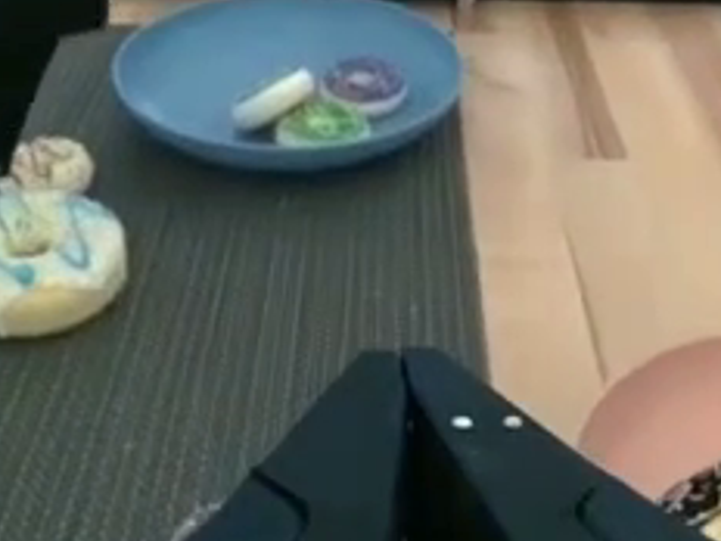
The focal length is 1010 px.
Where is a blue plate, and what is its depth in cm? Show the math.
Pixel: (234, 41)
Endpoints: (116, 82), (458, 82)
Span in pixels = 458 - 116 = 342 px
True span ≈ 19.8 cm
Distance from the camera = focal length · true span / span in pixels = 1010 · 19.8 / 342 = 58.5 cm
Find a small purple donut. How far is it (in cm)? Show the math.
Pixel: (365, 85)
Endpoints: (333, 66), (401, 103)
Span in pixels = √((401 - 333)² + (103 - 66)²) = 77 px
True span ≈ 4.7 cm
Distance from the camera = focal length · true span / span in pixels = 1010 · 4.7 / 77 = 61.6 cm
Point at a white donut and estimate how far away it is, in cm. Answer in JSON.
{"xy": [29, 265], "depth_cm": 42.5}
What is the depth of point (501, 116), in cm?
59.8
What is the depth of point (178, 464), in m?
0.37
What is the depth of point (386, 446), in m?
0.08
